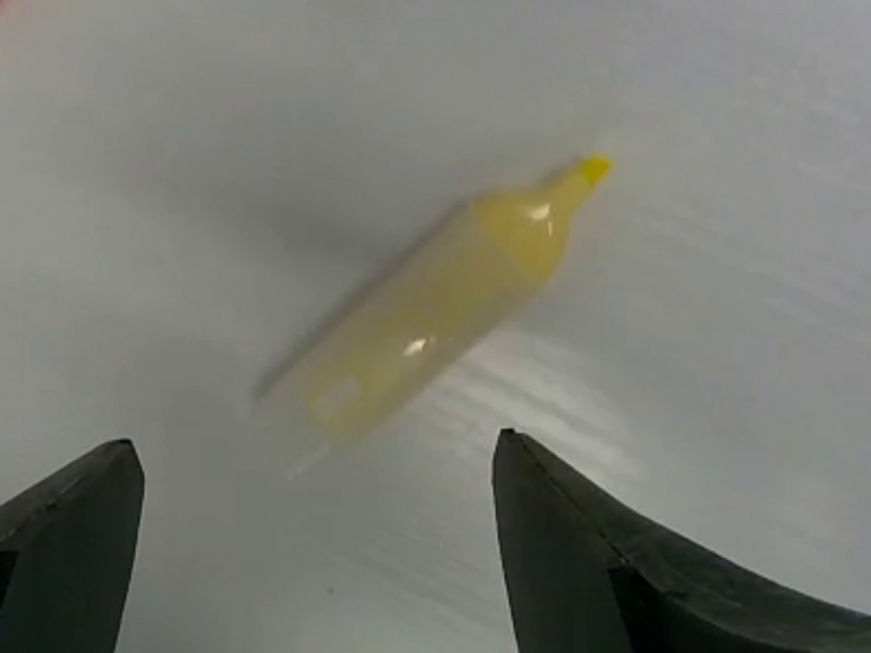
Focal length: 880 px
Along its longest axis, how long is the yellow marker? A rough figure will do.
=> The real-world length of the yellow marker comes to approximately 10 centimeters.
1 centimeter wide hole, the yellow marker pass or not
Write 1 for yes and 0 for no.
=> 0
